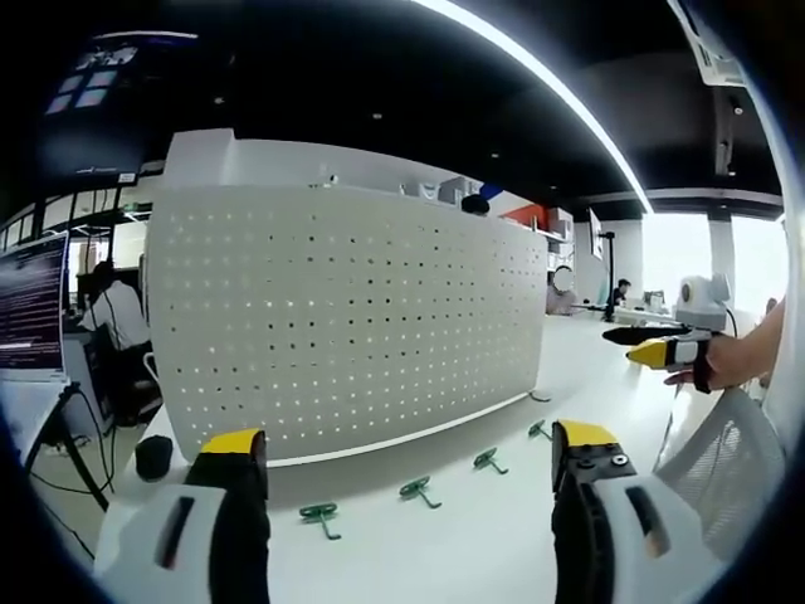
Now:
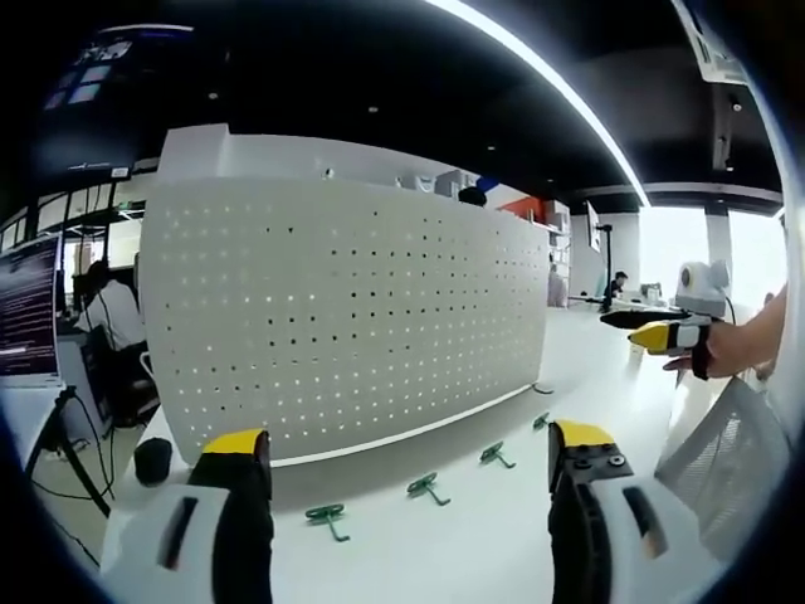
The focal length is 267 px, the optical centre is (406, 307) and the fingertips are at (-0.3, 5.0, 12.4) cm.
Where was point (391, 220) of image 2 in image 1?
[393, 228]
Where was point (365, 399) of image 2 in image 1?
[361, 403]
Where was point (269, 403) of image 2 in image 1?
[268, 404]
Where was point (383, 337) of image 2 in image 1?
[379, 343]
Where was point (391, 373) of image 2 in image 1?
[387, 378]
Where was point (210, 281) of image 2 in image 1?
[213, 284]
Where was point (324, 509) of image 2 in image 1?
[317, 508]
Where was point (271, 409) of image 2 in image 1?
[269, 410]
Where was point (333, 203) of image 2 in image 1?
[336, 210]
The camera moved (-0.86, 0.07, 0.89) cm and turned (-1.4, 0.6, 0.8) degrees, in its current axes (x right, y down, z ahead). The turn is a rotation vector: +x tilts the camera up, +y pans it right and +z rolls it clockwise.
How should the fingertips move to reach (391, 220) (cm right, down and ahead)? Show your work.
In image 1: (393, 228)
Lens distortion: small
With the camera's turn undone = (393, 228) rotated by (1.4, -0.6, -0.8) degrees = (389, 221)
Parallax in x = 389 - 391 = -2 px, too small to triangulate
Estimated depth: about 33.4 cm
Right of the camera: about -1.9 cm
Down from the camera: about -11.3 cm
Offset = (right, down, depth) - fingertips = (-1.9, -11.3, 33.4) - (-0.3, 5.0, 12.4) = (-1.6, -16.3, 21.0) cm
Would the fingertips close on that exact spot? no
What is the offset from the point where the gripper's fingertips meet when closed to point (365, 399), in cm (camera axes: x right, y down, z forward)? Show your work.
In image 1: (361, 403)
Lens distortion: small
With the camera's turn undone = (361, 403) rotated by (1.4, -0.6, -0.8) degrees = (360, 396)
Parallax in x = 360 - 365 = -5 px, too small to triangulate
Estimated depth: about 35.0 cm
Right of the camera: about -5.7 cm
Down from the camera: about 12.7 cm
Offset = (right, down, depth) - fingertips = (-5.7, 12.7, 35.0) - (-0.3, 5.0, 12.4) = (-5.4, 7.7, 22.6) cm
Would the fingertips close on that exact spot? no
